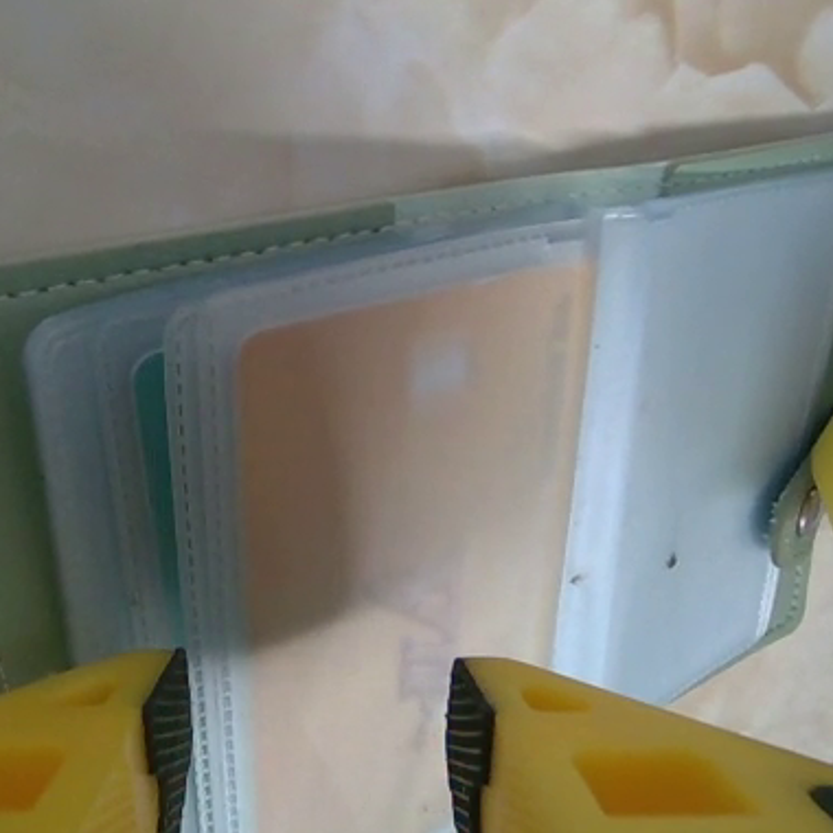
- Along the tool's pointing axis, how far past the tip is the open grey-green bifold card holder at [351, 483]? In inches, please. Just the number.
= 0.7
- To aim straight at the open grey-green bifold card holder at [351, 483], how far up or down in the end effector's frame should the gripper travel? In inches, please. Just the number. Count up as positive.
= 0.6
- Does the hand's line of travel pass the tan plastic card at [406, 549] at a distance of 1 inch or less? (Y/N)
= Y.
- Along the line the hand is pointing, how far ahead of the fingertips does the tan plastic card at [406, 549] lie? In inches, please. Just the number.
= 0.8
